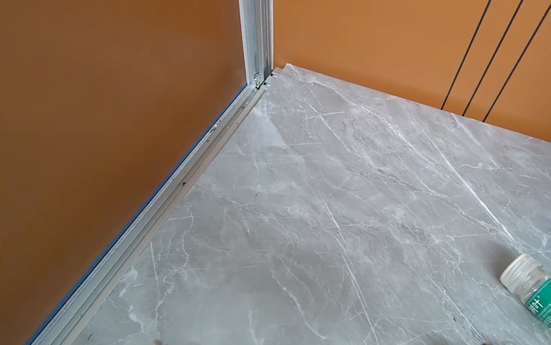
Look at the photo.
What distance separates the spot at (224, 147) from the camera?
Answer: 448 millimetres from the camera.
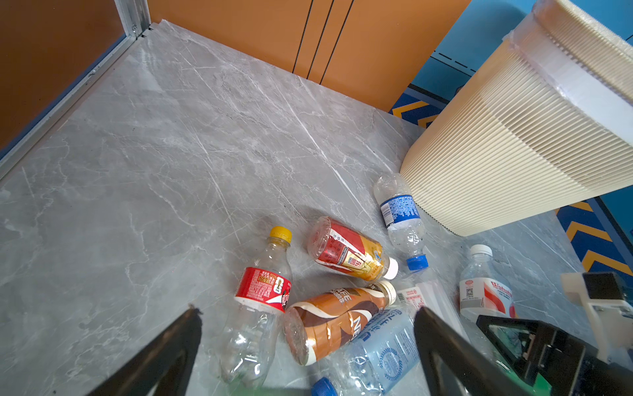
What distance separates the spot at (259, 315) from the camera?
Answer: 230 millimetres from the camera.
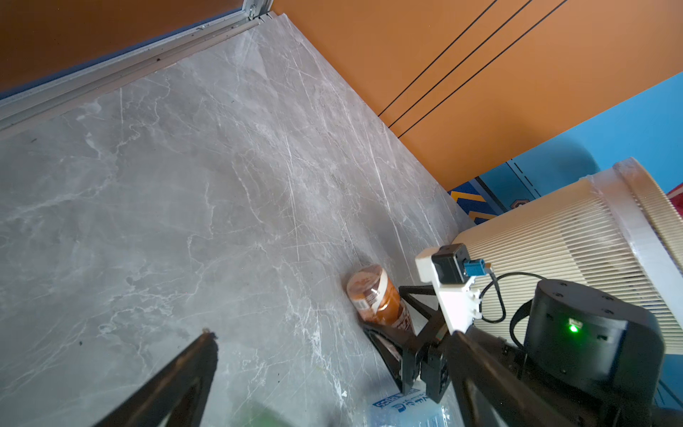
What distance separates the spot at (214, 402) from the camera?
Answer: 216 millimetres from the camera.
